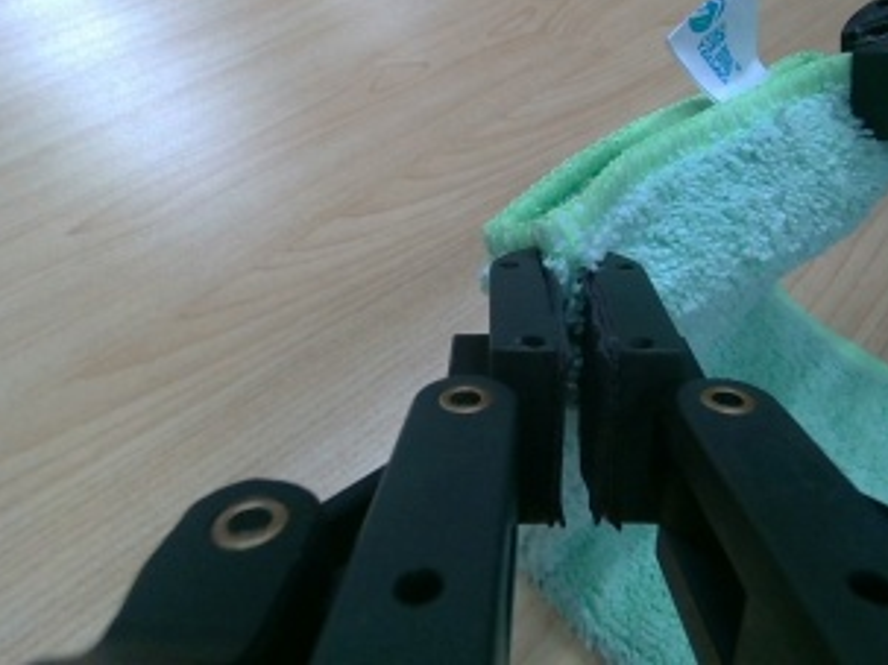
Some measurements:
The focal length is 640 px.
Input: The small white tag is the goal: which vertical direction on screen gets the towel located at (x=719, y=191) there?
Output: up
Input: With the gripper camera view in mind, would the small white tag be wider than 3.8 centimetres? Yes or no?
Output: no
